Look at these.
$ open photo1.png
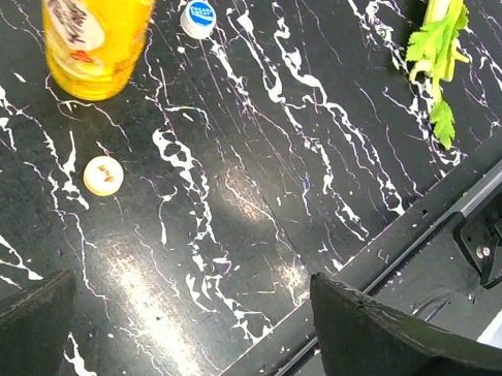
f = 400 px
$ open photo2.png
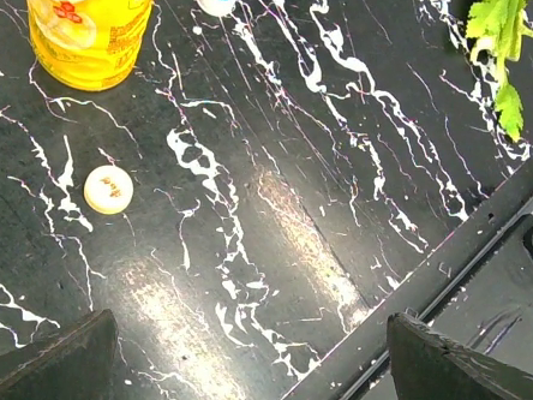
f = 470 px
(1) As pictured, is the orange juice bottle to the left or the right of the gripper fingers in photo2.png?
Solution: left
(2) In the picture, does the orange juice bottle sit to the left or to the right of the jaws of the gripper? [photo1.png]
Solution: left
